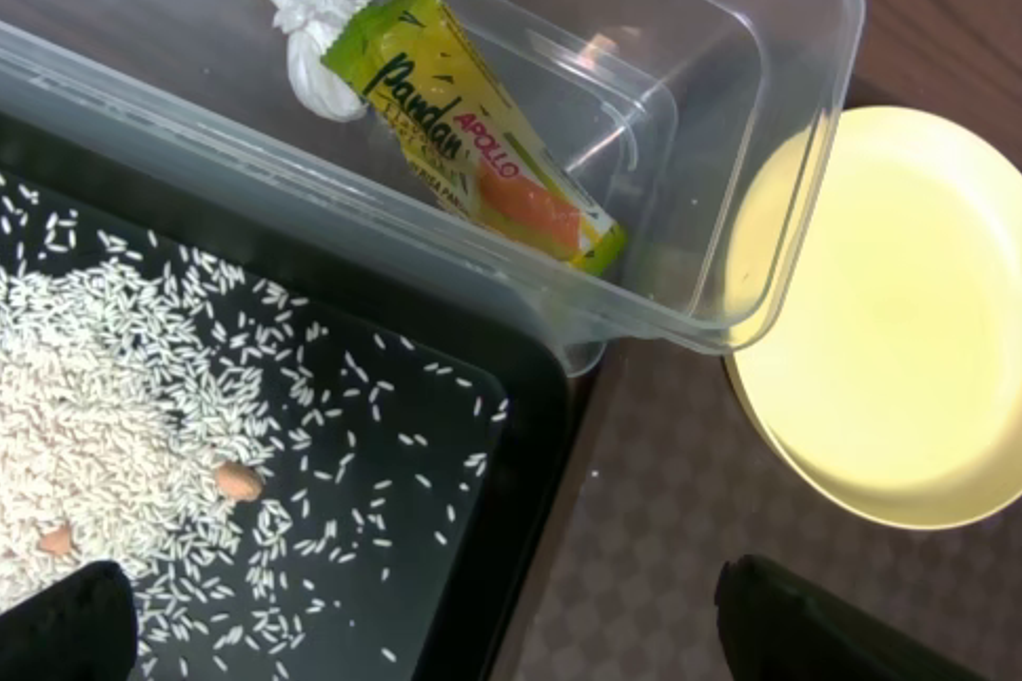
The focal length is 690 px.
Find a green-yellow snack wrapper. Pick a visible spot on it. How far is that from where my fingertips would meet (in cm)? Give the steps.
Where the fingertips would meet: pixel (413, 594), depth: about 9.5 cm
Green-yellow snack wrapper: pixel (401, 55), depth: about 22.9 cm
Forward = object depth - fingertip depth = 22.9 - 9.5 = 13.4 cm
Right of the fingertips: about -0.5 cm
Down from the fingertips: about -13.3 cm
Total distance = sqrt(forward^2 + right^2 + down^2) = sqrt(13.4^2 + (-0.5)^2 + (-13.3)^2) = 18.9 cm
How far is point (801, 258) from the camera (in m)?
0.307
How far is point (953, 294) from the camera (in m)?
0.323
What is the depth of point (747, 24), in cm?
23.0
